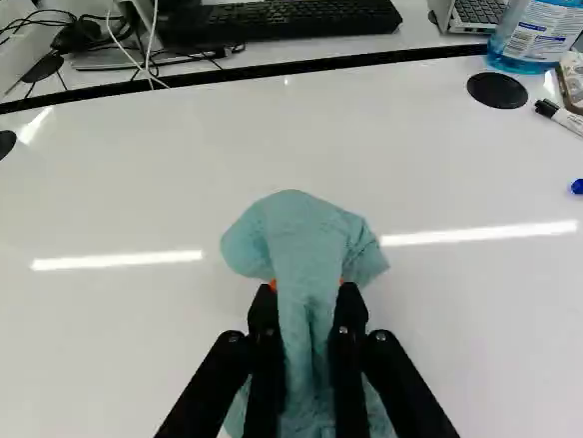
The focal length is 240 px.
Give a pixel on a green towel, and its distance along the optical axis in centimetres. x=300, y=226, 14.8 cm
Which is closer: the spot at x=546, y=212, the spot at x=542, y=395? spot at x=542, y=395
